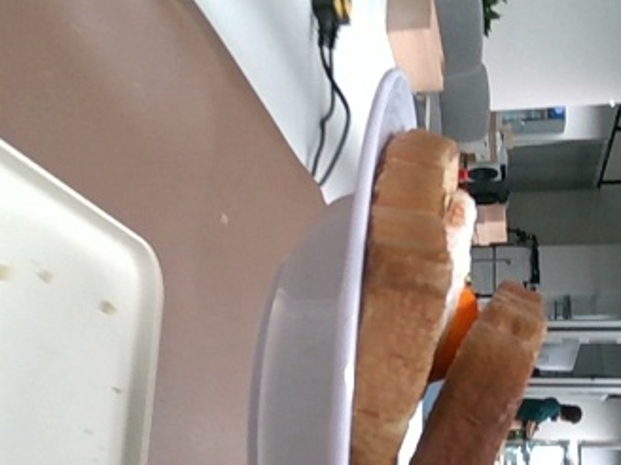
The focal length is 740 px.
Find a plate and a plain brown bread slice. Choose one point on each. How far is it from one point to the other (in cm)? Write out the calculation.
Plate: at (309, 331), depth ≈ 15.6 cm
Plain brown bread slice: at (474, 413), depth ≈ 16.0 cm
Difference across the image ≈ 4.0 cm
Depth difference = 16.0 - 15.6 = 0.4 cm
Total distance = sqrt(difference across the image^2 + depth difference^2) = sqrt(4.0^2 + 0.4^2) = 4.0 cm
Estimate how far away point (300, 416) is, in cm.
15.6
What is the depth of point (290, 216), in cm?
80.9
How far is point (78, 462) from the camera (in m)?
0.411
